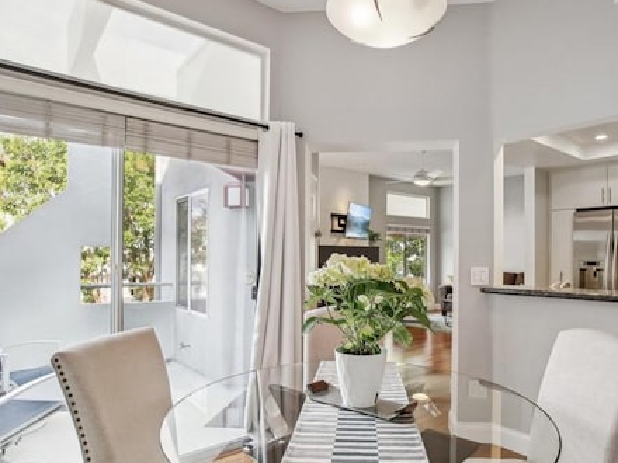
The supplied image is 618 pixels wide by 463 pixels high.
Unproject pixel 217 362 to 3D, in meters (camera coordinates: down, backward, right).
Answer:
(0.95, -3.16, -0.65)

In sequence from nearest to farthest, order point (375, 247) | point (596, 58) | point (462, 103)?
point (596, 58), point (462, 103), point (375, 247)

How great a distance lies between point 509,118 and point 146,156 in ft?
7.55

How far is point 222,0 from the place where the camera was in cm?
297

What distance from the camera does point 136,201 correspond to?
2.73 m

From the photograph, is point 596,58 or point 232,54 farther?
point 232,54

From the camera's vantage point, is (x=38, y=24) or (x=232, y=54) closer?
(x=38, y=24)

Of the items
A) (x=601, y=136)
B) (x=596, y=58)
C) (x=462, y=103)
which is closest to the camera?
(x=596, y=58)

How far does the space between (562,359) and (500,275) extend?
141 cm

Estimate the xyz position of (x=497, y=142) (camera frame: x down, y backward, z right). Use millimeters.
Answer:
(-594, -2873, 1270)

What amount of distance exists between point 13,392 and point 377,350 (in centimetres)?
192

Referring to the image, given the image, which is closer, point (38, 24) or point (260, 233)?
point (38, 24)

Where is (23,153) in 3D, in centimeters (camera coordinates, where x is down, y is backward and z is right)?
(-39, -239, -144)

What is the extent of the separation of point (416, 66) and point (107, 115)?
1.96 m

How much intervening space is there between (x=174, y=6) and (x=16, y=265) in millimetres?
1722

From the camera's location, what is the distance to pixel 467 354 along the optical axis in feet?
9.34

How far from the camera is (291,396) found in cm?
170

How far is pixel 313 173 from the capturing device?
3.58m

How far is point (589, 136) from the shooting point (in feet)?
14.5

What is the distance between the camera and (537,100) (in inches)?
105

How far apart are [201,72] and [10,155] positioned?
3.86ft

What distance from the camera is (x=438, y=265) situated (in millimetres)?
9401

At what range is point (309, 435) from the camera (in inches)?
49.3
